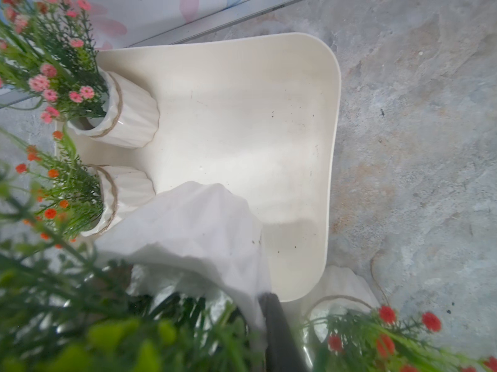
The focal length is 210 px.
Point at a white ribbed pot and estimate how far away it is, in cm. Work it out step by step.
Pixel: (128, 127)
Edge pixels: (103, 142), (136, 85)
Size in the image = sqrt((136 - 103)**2 + (142 - 85)**2) = 66 px
True size ~ 8.3 cm
Depth = focal length * true size / size in the image = 210 * 8.3 / 66 = 26.4 cm
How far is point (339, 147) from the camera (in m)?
0.260
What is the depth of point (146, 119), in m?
0.292
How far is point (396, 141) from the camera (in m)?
0.246
